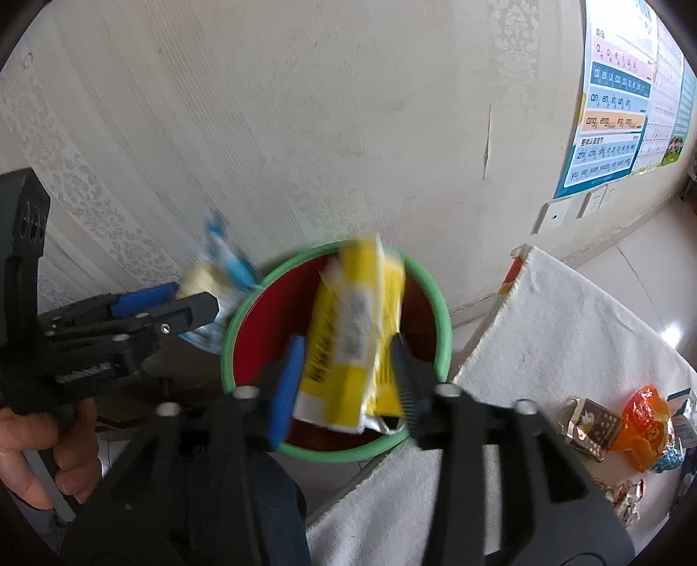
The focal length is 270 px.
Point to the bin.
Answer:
(440, 305)

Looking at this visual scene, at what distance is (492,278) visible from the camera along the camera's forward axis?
0.562m

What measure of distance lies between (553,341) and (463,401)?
0.244 metres

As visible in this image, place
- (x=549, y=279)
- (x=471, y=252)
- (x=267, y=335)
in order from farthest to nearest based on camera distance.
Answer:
(x=471, y=252) > (x=267, y=335) > (x=549, y=279)

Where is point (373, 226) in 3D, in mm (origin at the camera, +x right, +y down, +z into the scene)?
(35, -62, 351)

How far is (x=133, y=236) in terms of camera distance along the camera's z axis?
0.256 metres

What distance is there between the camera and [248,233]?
0.310 m

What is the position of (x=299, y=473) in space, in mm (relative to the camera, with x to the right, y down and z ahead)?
(-131, 559, 586)

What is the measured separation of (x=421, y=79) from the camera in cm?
20.2

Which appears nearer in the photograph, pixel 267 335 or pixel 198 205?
pixel 198 205

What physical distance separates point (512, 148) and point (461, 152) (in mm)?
90

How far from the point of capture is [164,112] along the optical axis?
167 mm

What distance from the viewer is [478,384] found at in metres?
0.221

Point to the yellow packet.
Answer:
(353, 340)

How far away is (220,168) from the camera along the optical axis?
9.19 inches

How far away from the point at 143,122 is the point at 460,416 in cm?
30.2

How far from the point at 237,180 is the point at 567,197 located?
586mm

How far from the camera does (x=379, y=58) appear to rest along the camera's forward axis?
0.592 ft

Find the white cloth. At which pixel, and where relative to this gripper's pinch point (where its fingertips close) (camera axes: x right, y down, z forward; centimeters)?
(557, 331), offset (23.2, 2.8, 9.4)

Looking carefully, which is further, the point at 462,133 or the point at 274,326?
the point at 274,326
